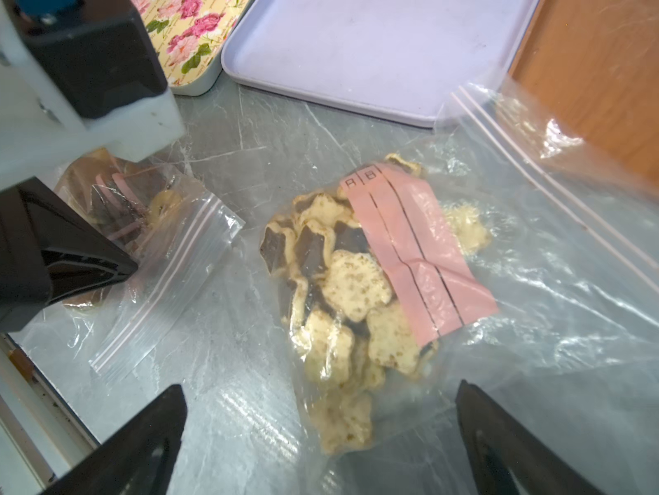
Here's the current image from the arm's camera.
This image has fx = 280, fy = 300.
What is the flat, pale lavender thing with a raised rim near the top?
It looks like a lavender tray.
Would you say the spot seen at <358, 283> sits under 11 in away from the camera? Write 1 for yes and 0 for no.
1
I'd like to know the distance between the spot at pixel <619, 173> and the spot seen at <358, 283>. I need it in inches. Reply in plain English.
Straight-line distance, the spot at pixel <619, 173> to the spot seen at <358, 283>: 5.4 in.
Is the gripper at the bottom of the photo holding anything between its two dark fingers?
No, nothing is gripped between the two dark fingers.
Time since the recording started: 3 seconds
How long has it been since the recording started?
It has been 3 seconds since the recording started.
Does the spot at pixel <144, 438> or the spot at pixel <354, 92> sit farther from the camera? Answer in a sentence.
Comparing how far the spot at pixel <144, 438> and the spot at pixel <354, 92> are from the camera, the farther is the spot at pixel <354, 92>.
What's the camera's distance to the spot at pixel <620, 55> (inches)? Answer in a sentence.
The spot at pixel <620, 55> has a depth from the camera of 6.2 in.
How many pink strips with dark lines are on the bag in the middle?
There is one pink strip on that bag.
